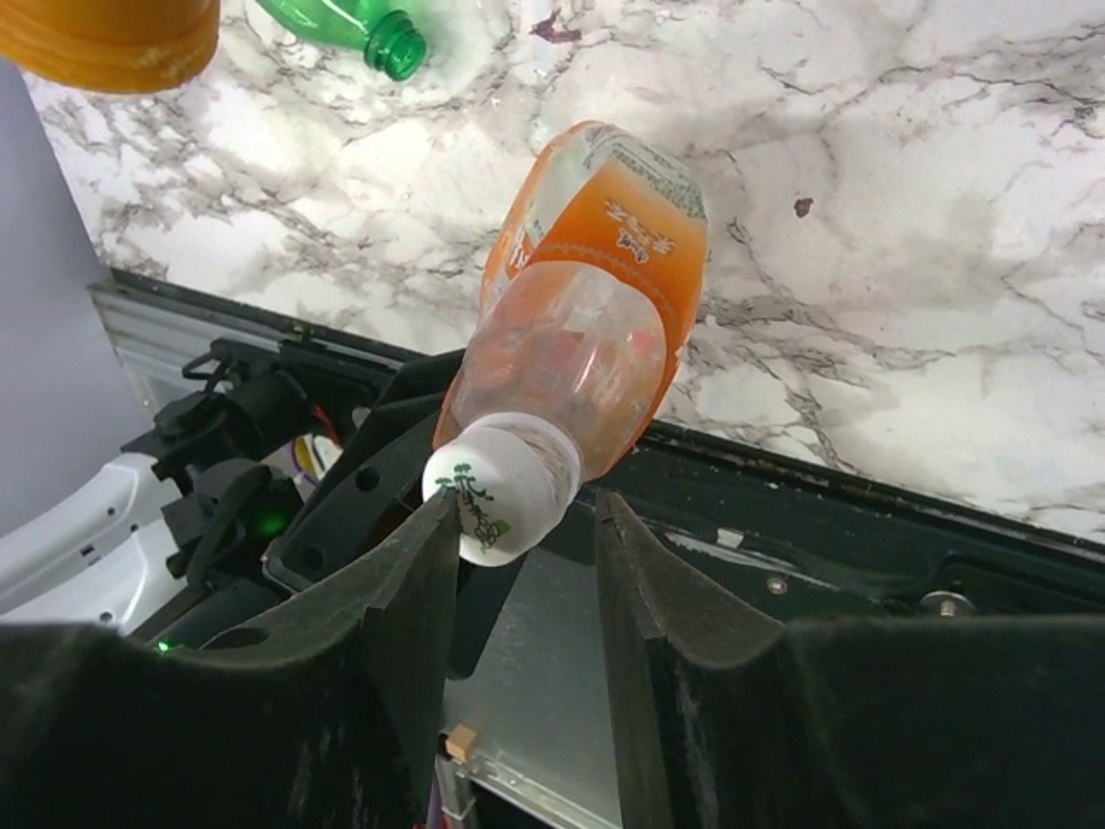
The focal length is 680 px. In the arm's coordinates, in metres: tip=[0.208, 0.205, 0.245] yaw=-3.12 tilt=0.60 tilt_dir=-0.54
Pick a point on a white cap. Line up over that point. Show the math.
White cap: at (511, 499)
Going straight down, the gripper lands at: (531, 508)
Error right in the image ≈ -0.002 m
Error up in the image ≈ 0.004 m
Image right, in the arm's axes = (cos(yaw), sin(yaw)) = (cos(-3.12), sin(-3.12)) = (-1.000, -0.022)
Image up, in the arm's axes = (-sin(yaw), cos(yaw)) = (0.022, -1.000)
Move = error right × image right + error up × image up = -0.002 × (-1.000, -0.022) + 0.004 × (0.022, -1.000) = (0.002, -0.004) m
New position = tip + move = (0.208, 0.205) + (0.002, -0.004) = (0.210, 0.201) m
Length of the move = √(0.002² + (-0.004)²) = 0.004 m
Lined up before the move (within 0.02 m)? 0.004 < 0.02, so yes
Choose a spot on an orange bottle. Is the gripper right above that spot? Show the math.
Orange bottle: at (596, 263)
Going straight down, the gripper lands at: (531, 508)
Error right in the image ≈ -0.014 m (measured in the arm's xy plane; from this camera angle, the point appears right of the landing spot)
Error up in the image ≈ 0.034 m
Image right, in the arm's axes = (cos(yaw), sin(yaw)) = (cos(-3.12), sin(-3.12)) = (-1.000, -0.022)
Image up, in the arm's axes = (-sin(yaw), cos(yaw)) = (0.022, -1.000)
Move = error right × image right + error up × image up = -0.014 × (-1.000, -0.022) + 0.034 × (0.022, -1.000) = (0.015, -0.034) m
New position = tip + move = (0.208, 0.205) + (0.015, -0.034) = (0.223, 0.171) m
Length of the move = √(0.015² + (-0.034)²) = 0.037 m
Lined up (within 0.02 m)? 0.037 ≥ 0.02, so no
